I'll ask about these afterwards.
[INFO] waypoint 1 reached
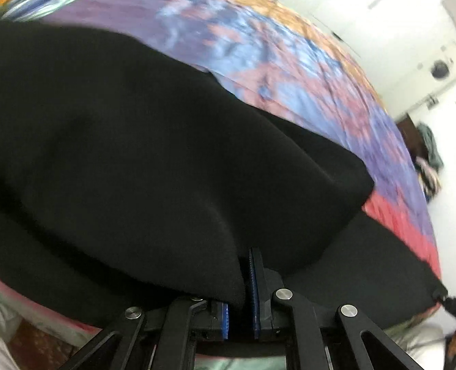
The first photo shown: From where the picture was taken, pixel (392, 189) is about 39.8 cm away.
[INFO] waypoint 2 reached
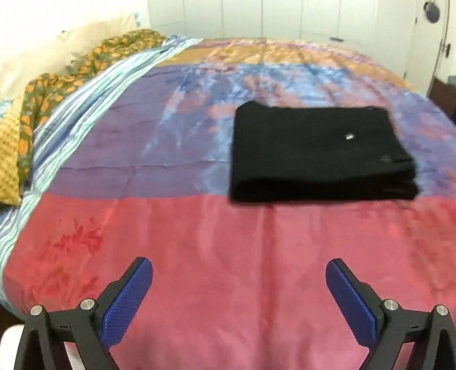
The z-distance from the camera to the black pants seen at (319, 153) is 26.7 cm.
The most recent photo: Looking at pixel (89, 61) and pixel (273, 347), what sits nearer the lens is pixel (273, 347).
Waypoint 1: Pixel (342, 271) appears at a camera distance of 17.8 cm.
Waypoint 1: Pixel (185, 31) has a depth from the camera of 29.1 cm.
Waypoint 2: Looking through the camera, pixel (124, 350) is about 13.8 cm away.
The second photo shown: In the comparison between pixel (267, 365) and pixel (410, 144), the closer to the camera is pixel (267, 365).
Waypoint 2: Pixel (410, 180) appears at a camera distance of 23.4 cm.
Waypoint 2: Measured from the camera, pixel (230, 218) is 24.7 cm away.
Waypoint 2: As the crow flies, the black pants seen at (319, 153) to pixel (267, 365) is 25.7 cm.
